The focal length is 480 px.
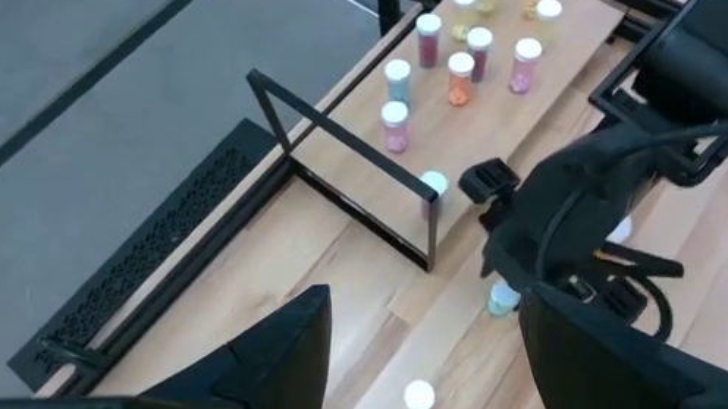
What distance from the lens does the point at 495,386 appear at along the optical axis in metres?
0.454

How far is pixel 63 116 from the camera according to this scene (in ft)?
5.776

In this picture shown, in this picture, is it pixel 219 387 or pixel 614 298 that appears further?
pixel 614 298

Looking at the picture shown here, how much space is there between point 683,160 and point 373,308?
32.0 cm

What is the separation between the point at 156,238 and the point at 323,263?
476 millimetres

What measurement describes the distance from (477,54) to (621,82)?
236 mm

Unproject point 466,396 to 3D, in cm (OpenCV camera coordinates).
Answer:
(10.0, 18.8, 45.3)

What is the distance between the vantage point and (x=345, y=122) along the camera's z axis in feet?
1.813

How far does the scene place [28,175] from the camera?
5.446ft

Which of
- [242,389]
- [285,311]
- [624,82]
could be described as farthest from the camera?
[624,82]

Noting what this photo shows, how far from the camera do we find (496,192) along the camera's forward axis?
0.409 meters

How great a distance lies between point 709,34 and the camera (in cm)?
26.5

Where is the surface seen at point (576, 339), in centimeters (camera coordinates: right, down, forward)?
(3.6, 2.3, 7.9)

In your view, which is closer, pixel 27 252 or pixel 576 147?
pixel 576 147

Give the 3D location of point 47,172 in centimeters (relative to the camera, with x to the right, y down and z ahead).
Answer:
(-108.0, -10.9, 165.8)

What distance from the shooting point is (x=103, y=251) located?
1.507 meters

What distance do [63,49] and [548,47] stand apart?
1978mm

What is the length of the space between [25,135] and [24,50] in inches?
16.75

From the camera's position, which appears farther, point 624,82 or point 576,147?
point 624,82

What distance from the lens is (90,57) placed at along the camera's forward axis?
187.7cm

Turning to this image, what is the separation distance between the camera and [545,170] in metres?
0.284

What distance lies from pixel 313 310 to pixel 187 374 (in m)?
0.028

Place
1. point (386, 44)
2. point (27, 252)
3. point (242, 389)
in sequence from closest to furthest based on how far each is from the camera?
point (242, 389) < point (386, 44) < point (27, 252)
